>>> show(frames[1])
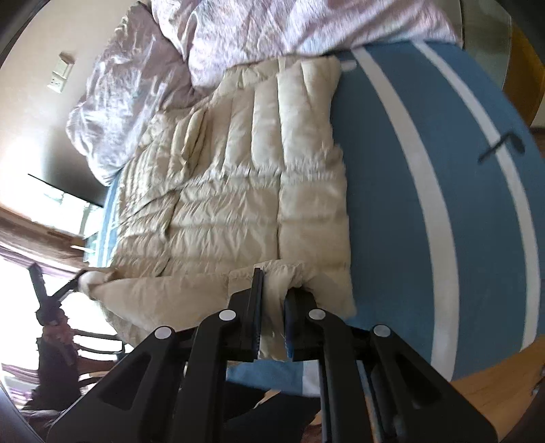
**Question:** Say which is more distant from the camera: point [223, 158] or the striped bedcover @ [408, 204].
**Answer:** Point [223, 158] is the more distant one.

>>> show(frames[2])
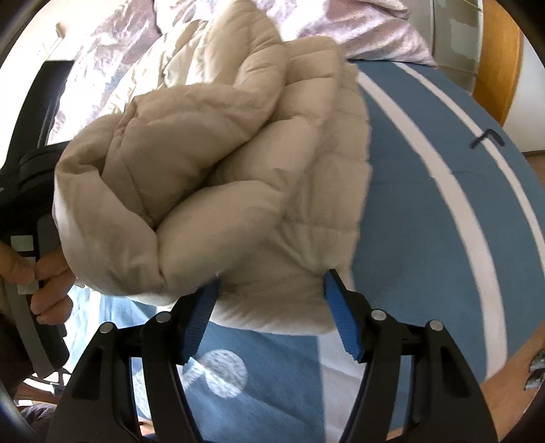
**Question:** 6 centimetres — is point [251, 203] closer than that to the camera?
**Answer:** nope

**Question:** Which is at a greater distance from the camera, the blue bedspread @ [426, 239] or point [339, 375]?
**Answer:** The blue bedspread @ [426, 239] is deeper.

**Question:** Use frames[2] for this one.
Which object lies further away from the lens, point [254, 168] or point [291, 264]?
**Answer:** Probably point [291, 264].

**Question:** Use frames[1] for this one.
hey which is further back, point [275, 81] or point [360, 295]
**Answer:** Point [275, 81], it's more distant.

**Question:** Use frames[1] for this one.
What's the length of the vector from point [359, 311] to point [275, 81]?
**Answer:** Estimated: 33.8 centimetres.

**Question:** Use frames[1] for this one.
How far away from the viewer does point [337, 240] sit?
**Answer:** Roughly 18.9 centimetres from the viewpoint.

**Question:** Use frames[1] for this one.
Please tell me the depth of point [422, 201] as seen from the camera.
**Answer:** Its depth is about 17.8 centimetres.

